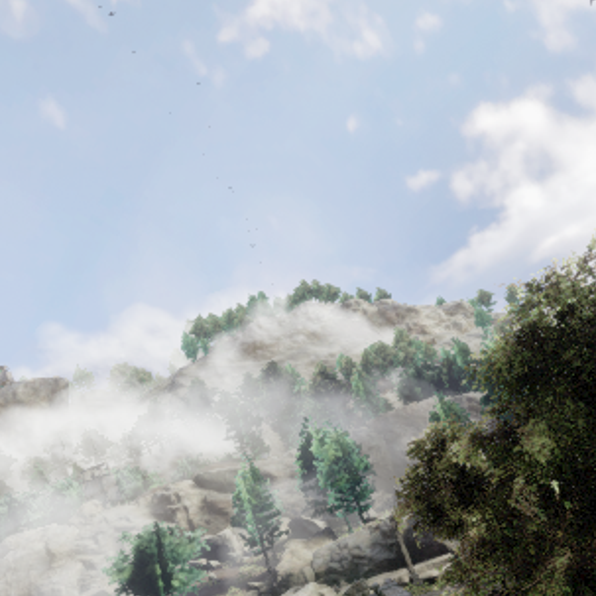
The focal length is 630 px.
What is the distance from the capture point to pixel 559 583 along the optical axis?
701 cm

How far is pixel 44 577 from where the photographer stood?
256 ft

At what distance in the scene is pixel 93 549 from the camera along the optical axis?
79.0 metres

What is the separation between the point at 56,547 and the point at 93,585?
291 inches

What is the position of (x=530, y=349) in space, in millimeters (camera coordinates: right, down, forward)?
(3750, 936, 9878)

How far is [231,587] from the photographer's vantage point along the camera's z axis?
182 feet

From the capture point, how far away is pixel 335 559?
48.2 m

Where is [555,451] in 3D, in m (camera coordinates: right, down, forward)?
(3.88, 2.40, 9.12)

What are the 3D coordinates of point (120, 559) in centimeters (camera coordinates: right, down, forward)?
(-1313, 2019, 4699)

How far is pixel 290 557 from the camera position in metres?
52.7

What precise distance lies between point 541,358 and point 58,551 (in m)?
83.4

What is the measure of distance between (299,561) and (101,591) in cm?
3499

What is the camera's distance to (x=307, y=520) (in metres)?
76.6

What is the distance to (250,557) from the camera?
72.8m

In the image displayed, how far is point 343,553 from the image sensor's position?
47.9 meters
